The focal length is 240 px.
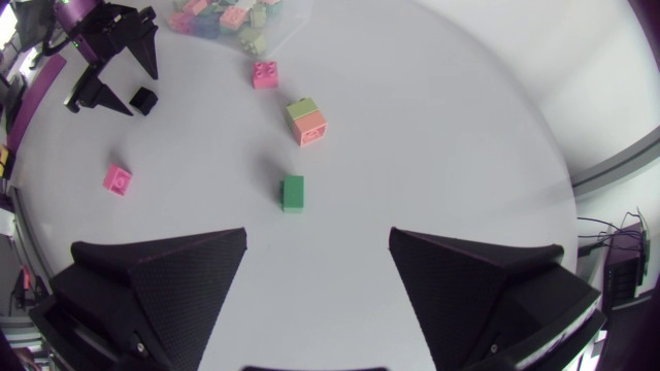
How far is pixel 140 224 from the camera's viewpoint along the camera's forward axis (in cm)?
21.4

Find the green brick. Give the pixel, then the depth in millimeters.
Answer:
(292, 193), 218 millimeters

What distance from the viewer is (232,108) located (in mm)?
274

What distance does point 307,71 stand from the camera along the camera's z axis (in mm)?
305

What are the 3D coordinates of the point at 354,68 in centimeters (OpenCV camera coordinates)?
(4.9, -15.4, 31.8)

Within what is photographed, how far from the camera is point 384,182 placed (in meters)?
0.266

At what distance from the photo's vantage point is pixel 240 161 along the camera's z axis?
0.832 ft

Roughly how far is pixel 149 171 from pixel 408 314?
35.4 centimetres

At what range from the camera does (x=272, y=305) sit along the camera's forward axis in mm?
210

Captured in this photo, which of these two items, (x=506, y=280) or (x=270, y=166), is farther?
(x=270, y=166)

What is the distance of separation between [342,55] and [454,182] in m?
0.246

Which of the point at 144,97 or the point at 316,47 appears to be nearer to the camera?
the point at 144,97

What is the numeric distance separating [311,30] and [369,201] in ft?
0.948

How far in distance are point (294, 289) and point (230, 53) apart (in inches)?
13.07

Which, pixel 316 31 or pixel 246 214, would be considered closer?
pixel 246 214

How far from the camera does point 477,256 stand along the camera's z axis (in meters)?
0.049

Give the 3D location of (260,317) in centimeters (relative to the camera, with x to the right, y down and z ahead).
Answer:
(-6.2, 14.9, 20.3)

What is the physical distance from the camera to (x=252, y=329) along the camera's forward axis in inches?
7.79
